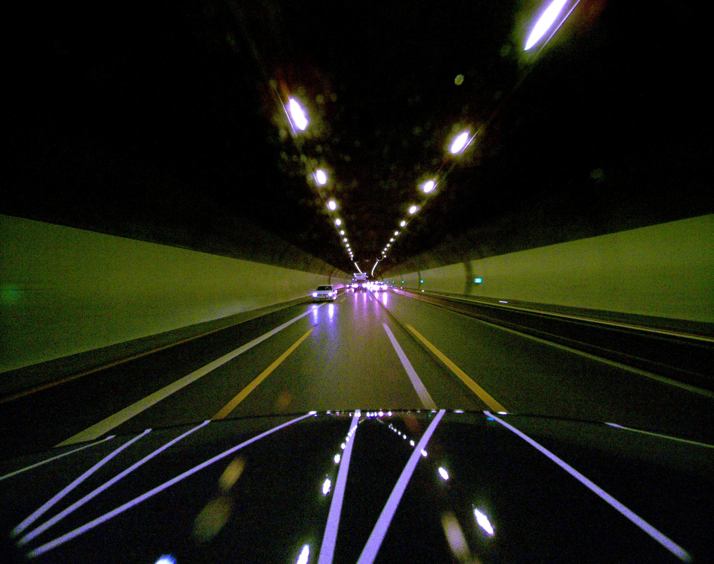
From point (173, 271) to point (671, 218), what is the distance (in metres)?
16.5

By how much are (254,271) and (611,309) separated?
58.1 feet

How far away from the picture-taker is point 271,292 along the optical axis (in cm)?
1910

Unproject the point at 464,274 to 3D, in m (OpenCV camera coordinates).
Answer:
(10.18, -1.01, 23.98)

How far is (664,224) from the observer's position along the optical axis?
7.85 meters

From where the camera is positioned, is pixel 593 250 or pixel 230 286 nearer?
pixel 593 250

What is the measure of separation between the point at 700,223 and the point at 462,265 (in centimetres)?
1694

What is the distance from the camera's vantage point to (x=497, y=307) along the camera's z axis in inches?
559

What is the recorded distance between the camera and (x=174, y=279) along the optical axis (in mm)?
9343

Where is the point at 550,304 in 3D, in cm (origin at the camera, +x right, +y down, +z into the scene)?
(978, 101, 1275)

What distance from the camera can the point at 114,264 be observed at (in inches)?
276

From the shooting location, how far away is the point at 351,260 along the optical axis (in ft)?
201

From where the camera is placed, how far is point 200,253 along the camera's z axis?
10.5 m

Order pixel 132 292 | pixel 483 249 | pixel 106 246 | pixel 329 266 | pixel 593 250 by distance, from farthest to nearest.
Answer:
pixel 329 266 → pixel 483 249 → pixel 593 250 → pixel 132 292 → pixel 106 246

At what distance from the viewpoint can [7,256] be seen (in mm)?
4932

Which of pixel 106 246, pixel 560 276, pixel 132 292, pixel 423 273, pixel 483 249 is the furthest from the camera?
pixel 423 273

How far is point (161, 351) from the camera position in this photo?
658 centimetres

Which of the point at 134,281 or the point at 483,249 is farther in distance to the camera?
the point at 483,249

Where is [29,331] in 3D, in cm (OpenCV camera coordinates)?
(-686, 97, 523)

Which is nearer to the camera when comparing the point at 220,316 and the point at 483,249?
the point at 220,316

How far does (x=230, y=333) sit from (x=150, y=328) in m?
2.34

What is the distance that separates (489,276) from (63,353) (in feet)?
71.4

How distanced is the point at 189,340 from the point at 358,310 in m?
8.88
